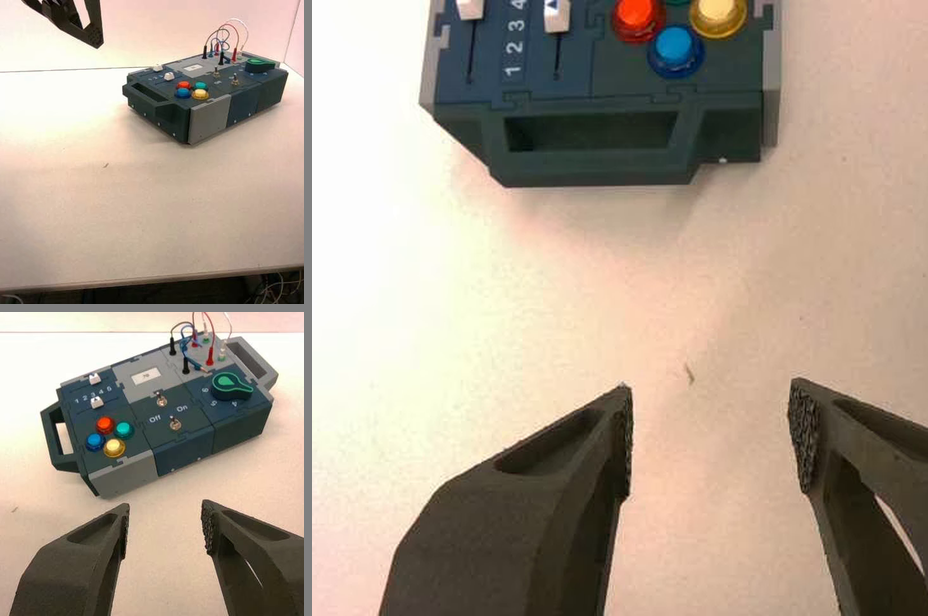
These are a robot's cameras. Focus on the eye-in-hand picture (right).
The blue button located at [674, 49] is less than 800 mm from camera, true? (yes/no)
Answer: Yes
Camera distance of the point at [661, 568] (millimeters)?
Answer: 355
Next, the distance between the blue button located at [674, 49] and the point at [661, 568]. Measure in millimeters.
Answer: 315
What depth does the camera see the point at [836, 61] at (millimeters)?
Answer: 379
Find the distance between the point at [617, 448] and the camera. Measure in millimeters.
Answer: 117
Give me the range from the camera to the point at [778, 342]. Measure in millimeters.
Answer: 359
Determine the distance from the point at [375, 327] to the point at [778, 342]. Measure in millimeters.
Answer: 294
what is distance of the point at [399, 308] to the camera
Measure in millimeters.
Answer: 429
